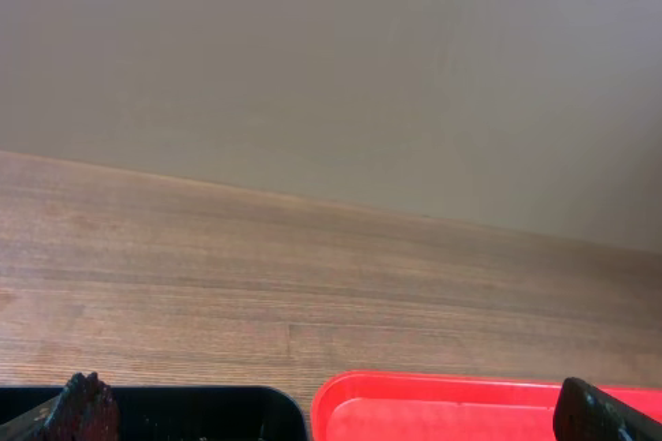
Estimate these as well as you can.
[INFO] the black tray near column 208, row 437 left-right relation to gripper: left
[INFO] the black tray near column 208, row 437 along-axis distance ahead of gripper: 12 centimeters
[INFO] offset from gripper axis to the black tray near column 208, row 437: left 8 centimeters / down 15 centimeters
